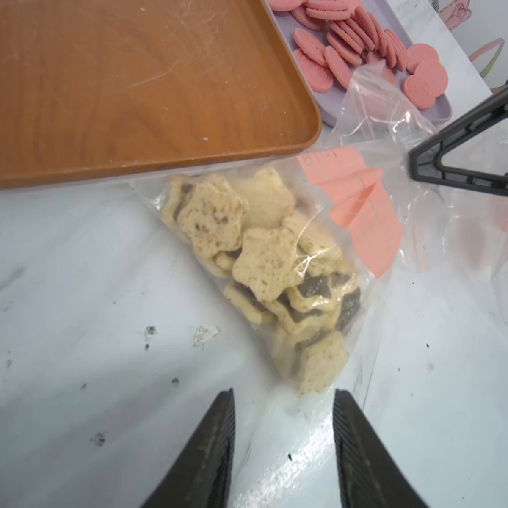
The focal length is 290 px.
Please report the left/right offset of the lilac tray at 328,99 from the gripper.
The left/right displacement of the lilac tray at 328,99 relative to the tool tip is 3.7 centimetres right.
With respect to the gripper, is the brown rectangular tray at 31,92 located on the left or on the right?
To bring the tool in line with the brown rectangular tray at 31,92, nudge it left.
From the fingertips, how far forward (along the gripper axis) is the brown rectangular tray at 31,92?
Counting only the direction the gripper points, the brown rectangular tray at 31,92 is ahead of the jaw tips by 9.3 centimetres.
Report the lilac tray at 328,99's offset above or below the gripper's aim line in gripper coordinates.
The up/down offset of the lilac tray at 328,99 from the tool axis, in the end effector's frame, is 8.3 centimetres up.
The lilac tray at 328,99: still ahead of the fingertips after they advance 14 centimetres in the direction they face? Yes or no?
yes
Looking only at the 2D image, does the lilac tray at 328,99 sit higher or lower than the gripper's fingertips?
In the 2D image, the lilac tray at 328,99 appears higher than the gripper's fingertips.
